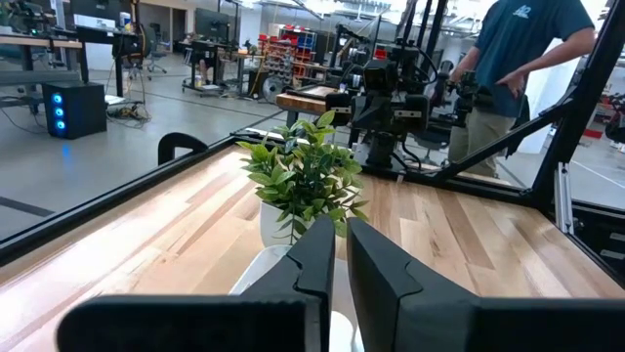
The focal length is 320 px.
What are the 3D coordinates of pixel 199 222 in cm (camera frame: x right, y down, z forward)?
(-16.2, 6.2, 44.5)

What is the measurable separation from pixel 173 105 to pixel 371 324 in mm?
4726

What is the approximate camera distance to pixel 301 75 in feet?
13.333

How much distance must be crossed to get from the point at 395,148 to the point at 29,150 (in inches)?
128.28

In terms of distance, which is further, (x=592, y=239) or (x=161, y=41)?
(x=161, y=41)

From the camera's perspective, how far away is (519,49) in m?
1.355

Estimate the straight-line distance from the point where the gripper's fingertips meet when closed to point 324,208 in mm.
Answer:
257

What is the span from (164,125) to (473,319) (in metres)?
3.837

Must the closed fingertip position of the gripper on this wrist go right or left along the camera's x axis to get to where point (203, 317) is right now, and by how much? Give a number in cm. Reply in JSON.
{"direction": "left", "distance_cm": 2.3}

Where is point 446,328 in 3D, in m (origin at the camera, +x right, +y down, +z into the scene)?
(0.019, 0.022, 0.046)

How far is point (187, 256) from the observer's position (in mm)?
374

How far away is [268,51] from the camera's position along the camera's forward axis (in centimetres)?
419.7

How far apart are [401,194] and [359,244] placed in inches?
23.30

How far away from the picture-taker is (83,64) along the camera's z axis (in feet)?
10.972

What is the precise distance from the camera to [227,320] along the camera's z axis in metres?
0.036

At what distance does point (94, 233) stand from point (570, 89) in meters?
0.858

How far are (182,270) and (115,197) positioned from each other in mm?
187

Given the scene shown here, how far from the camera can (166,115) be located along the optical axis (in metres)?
3.793

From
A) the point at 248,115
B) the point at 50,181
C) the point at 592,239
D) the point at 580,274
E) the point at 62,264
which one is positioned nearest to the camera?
the point at 62,264

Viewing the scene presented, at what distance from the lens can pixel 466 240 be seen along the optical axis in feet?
1.681

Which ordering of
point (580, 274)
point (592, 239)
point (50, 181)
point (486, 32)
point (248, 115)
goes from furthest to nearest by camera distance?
point (248, 115) > point (50, 181) > point (486, 32) > point (592, 239) > point (580, 274)

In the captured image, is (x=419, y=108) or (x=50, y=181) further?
(x=50, y=181)

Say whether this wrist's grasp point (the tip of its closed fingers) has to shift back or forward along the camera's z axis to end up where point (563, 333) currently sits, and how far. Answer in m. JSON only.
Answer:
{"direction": "back", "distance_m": 0.073}

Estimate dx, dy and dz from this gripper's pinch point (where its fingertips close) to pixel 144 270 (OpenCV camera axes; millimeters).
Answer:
(-195, 80, 231)

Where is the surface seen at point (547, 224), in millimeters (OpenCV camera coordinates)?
(462, 91, 622)

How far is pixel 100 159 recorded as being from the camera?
8.835 ft

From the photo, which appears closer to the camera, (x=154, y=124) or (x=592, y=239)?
(x=592, y=239)
